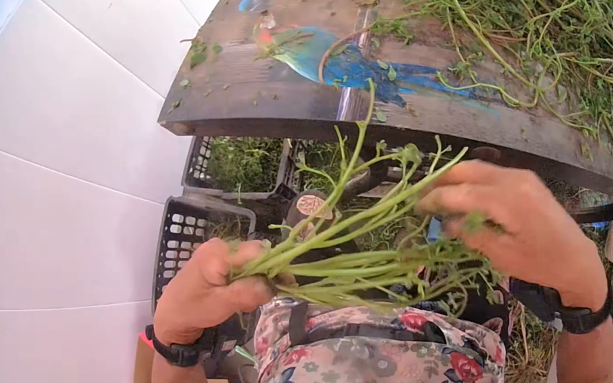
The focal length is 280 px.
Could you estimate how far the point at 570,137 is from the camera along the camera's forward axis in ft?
0.57

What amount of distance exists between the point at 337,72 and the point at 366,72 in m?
0.03

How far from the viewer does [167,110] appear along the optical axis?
0.995 feet

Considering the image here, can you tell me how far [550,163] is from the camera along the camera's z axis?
0.76 m

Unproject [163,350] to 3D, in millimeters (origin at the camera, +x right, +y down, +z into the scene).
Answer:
(-147, 147, 210)

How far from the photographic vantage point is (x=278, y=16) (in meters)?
0.30

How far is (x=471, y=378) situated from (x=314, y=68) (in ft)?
1.13

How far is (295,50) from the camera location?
0.27 m

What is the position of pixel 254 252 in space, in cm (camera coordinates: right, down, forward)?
(-3.6, 4.0, 18.2)

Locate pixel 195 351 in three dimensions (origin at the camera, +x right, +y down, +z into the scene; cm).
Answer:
(-11.7, 15.2, 22.5)

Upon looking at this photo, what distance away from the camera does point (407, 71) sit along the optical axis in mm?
232

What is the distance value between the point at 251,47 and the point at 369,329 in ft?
1.16

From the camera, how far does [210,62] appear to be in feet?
1.00

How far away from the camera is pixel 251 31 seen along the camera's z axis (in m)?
0.30

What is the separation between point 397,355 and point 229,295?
0.17 m

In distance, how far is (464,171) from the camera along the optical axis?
165mm
